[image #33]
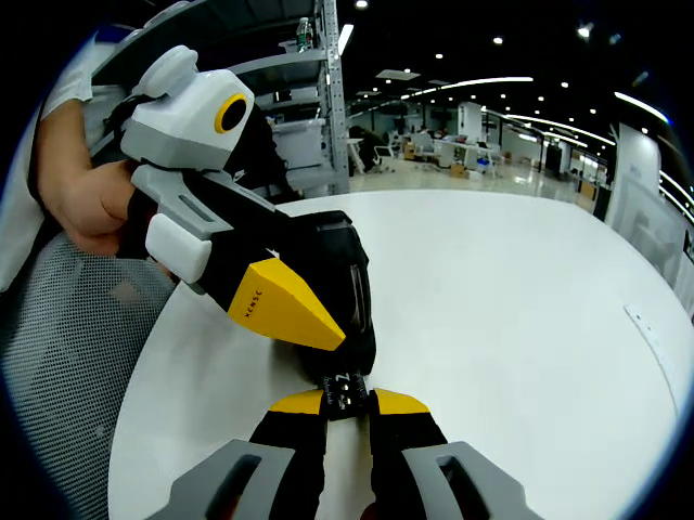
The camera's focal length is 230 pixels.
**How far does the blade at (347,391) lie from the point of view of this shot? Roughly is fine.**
~117 mm

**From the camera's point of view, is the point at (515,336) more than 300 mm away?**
Nope

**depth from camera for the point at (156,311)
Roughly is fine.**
~210 mm

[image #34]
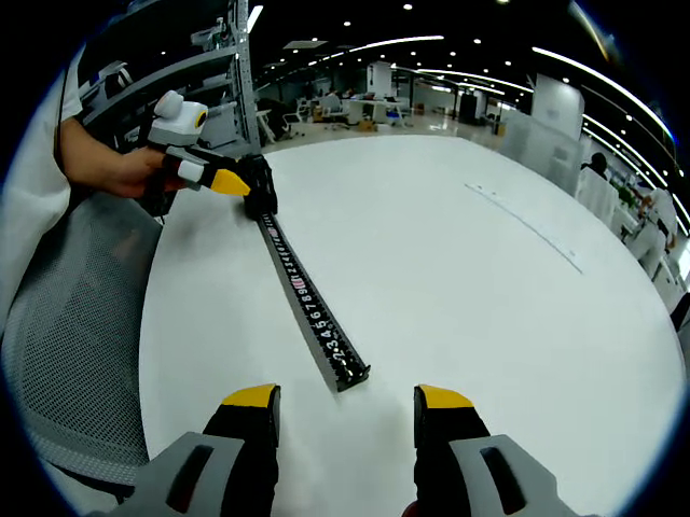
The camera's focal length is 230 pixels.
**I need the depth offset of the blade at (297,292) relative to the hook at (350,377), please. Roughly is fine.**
~60 mm

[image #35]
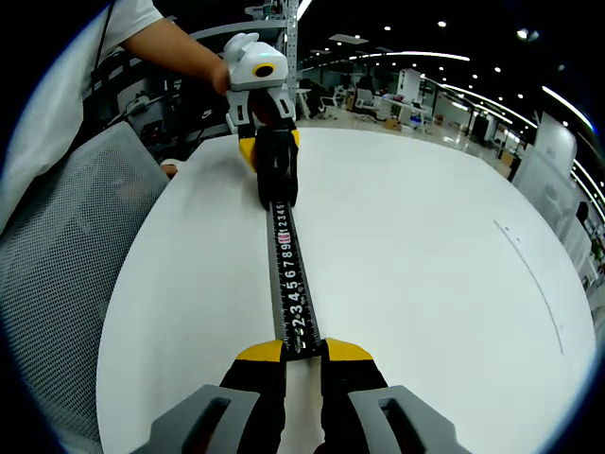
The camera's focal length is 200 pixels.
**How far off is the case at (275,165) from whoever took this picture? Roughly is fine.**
~213 mm

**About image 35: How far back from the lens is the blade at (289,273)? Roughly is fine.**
~154 mm

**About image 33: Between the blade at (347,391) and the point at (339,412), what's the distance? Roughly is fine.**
~13 mm

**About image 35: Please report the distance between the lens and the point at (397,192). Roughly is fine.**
~278 mm

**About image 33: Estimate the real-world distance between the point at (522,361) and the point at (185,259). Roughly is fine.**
~226 mm

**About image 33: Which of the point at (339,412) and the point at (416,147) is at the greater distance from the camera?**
The point at (416,147)

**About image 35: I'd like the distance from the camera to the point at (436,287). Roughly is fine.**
~158 mm

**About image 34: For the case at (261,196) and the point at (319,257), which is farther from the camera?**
The case at (261,196)

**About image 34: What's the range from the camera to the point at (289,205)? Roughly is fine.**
~341 mm

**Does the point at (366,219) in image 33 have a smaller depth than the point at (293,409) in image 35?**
Nope

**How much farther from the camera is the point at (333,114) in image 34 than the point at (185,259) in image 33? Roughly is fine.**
3984 mm

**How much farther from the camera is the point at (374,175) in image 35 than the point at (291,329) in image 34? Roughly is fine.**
138 mm

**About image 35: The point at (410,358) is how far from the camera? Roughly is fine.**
~113 mm

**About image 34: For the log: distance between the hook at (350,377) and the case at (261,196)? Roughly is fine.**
~266 mm

